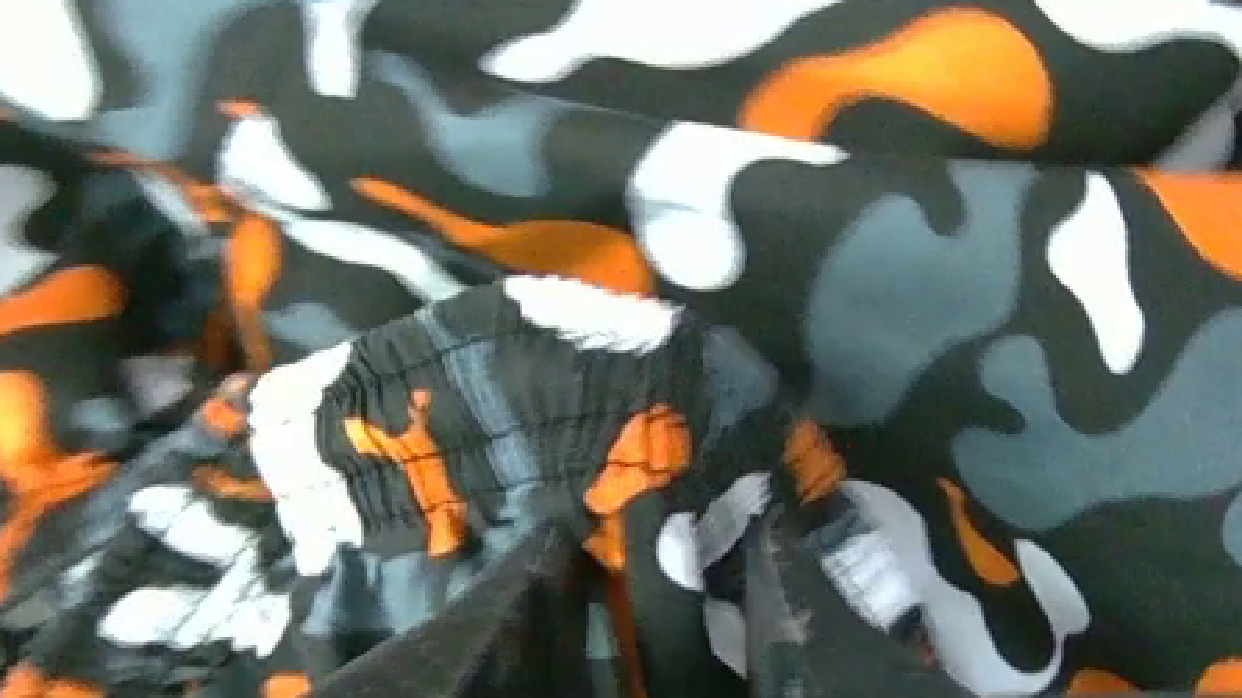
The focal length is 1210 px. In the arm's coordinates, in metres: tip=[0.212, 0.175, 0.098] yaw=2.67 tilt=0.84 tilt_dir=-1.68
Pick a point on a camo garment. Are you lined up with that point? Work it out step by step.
Camo garment: pixel (270, 159)
Spot straight below the gripper: (667, 548)
Error right in the picture: about -0.075 m
Error up in the picture: about 0.052 m
Picture right, in the arm's axes = (cos(yaw), sin(yaw)) = (cos(2.67), sin(2.67)) = (-0.891, 0.454)
Picture up, in the arm's axes = (-sin(yaw), cos(yaw)) = (-0.454, -0.891)
Move = error right * picture right + error up * picture up = -0.075 * (-0.891, 0.454) + 0.052 * (-0.454, -0.891) = (0.043, -0.080) m
Goal = tip + move = (0.212, 0.175) + (0.043, -0.080) = (0.255, 0.095) m
Length of the move = sqrt(0.043^2 + (-0.080)^2) = 0.091 m
Lined up (within 0.02 m)? 0.091 >= 0.02, so no
